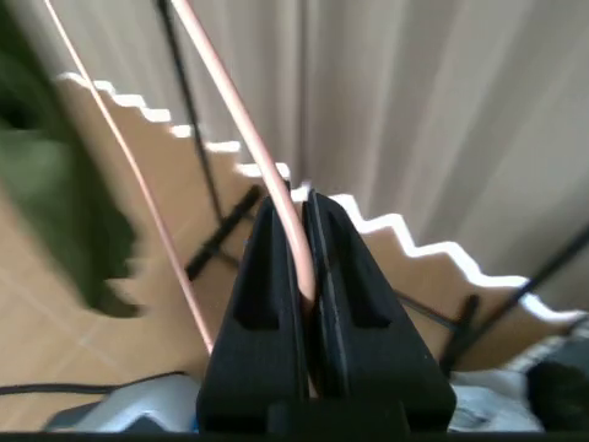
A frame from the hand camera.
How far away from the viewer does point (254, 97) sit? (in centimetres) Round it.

105

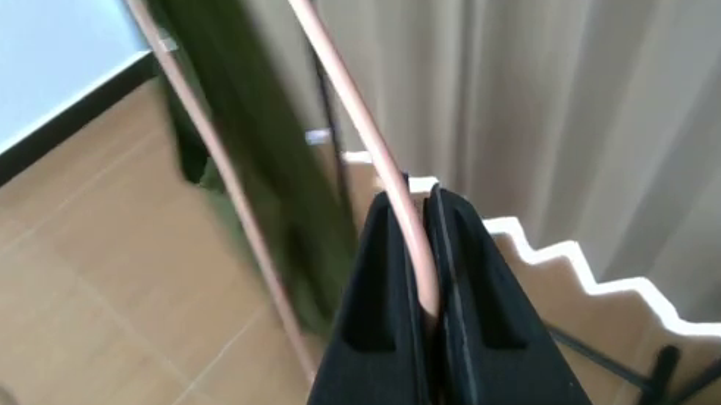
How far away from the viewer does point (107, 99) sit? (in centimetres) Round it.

178

